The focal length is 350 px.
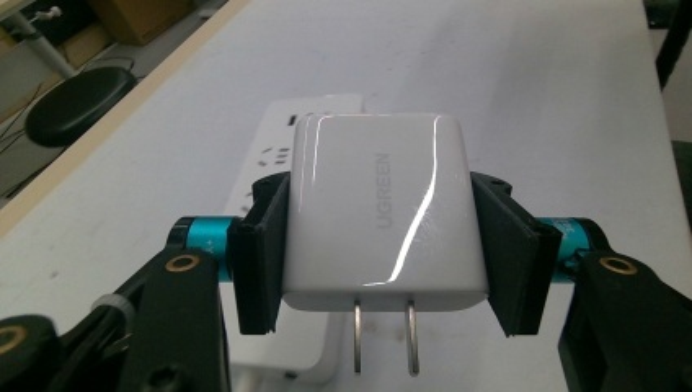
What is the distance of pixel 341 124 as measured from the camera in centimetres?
10.5

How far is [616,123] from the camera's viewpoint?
10.29 inches

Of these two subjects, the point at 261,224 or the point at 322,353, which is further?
the point at 322,353

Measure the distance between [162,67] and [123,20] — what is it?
2.212 meters

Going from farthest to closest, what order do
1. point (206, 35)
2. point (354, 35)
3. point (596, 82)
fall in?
point (206, 35) → point (354, 35) → point (596, 82)

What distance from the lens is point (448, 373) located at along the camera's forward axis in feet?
0.591

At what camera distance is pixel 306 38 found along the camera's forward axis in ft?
1.444

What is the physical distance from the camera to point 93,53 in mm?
2260

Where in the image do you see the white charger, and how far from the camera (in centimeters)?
(379, 208), 9.1 centimeters

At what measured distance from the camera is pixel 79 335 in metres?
0.061

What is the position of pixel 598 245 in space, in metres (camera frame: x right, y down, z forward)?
(0.056, 0.011, 0.078)

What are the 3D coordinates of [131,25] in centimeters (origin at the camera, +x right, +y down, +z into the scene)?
(-131.6, -104.6, 216.3)

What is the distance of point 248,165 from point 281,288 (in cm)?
19.5

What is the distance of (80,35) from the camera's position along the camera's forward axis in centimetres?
218.2

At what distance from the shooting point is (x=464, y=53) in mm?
355

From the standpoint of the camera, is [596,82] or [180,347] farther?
[596,82]

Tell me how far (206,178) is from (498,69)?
0.937 ft

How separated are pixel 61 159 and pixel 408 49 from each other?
1.302ft
